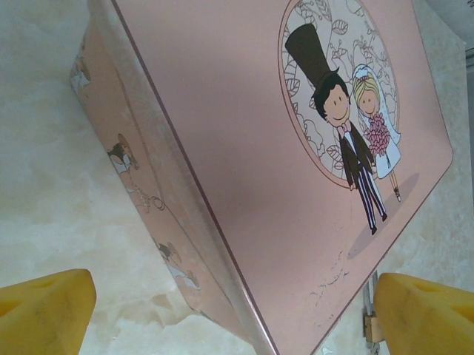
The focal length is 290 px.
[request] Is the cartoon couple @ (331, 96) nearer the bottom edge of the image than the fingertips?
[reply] No
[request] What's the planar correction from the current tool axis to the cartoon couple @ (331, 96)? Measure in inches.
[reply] 2.0 inches to the right, 1.7 inches up
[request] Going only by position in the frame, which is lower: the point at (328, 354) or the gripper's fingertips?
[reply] The point at (328, 354)
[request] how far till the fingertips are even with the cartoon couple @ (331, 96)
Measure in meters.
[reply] Approx. 0.090 meters
